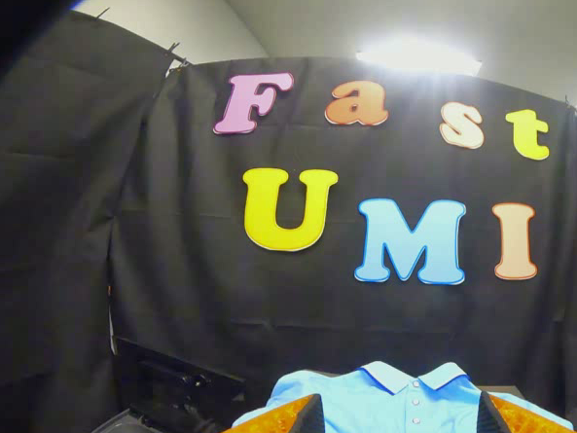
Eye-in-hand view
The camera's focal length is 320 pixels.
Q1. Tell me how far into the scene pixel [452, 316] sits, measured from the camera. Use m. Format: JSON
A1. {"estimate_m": 0.834}

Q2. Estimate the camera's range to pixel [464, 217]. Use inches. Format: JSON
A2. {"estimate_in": 35.5}

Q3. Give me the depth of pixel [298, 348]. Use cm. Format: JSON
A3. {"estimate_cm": 95.3}

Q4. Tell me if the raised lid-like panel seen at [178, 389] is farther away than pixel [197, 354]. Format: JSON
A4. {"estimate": false}

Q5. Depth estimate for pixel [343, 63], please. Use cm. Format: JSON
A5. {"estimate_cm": 117.6}

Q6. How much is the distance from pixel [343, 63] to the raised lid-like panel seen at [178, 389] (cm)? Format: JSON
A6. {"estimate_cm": 132.3}

